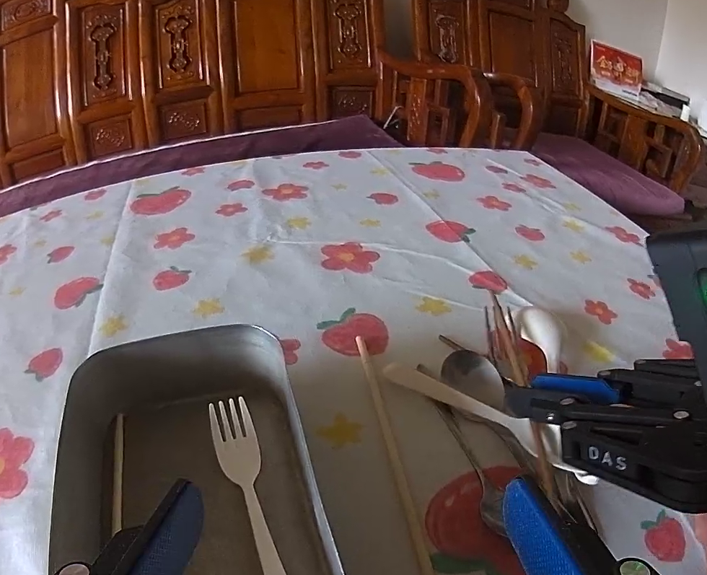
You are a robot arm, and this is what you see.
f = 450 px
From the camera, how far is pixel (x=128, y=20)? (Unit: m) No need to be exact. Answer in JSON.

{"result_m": 0.98}

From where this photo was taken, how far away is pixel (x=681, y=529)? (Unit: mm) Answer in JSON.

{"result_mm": 190}

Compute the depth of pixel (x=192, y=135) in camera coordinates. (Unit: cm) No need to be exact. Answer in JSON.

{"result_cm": 117}

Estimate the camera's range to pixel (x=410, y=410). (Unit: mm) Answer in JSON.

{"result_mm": 269}

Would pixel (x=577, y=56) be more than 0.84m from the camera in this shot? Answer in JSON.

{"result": true}

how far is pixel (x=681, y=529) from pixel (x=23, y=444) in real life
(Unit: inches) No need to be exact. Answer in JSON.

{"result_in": 17}

